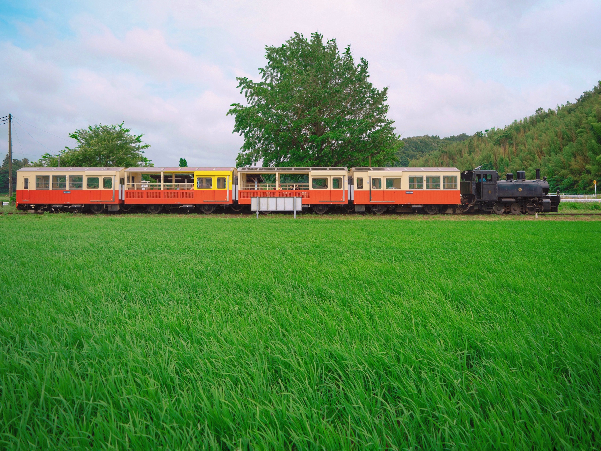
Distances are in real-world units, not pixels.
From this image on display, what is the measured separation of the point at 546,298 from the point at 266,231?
27.6 feet

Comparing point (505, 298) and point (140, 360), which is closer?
point (140, 360)

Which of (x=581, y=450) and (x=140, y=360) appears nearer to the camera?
(x=581, y=450)

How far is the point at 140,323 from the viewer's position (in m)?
2.39

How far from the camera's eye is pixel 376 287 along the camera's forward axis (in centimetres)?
340

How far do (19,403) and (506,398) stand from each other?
2.27 meters

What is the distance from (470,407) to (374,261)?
371cm

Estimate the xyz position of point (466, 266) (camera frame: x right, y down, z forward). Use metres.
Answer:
(2.39, 0.59, 4.54)

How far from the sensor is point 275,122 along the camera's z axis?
24563 millimetres

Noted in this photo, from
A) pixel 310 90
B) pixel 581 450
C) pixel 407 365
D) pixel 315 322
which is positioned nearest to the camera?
pixel 581 450

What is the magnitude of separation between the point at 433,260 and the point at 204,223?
37.3 feet

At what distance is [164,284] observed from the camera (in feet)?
11.7

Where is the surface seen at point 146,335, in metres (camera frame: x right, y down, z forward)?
(-1.04, 0.75, 2.18)

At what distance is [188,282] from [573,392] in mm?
3389

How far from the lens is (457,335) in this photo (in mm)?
2136

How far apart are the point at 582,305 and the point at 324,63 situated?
25.8m

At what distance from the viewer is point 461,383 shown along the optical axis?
5.29ft

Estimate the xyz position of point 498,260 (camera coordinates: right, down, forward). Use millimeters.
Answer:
(3158, 555, 5027)

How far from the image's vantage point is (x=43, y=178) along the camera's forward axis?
21.4 m

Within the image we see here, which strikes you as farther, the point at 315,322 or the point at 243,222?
the point at 243,222

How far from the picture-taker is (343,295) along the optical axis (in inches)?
119

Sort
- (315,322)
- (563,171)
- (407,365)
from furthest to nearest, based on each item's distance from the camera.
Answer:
(563,171) > (315,322) > (407,365)

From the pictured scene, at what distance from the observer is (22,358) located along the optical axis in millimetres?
1864
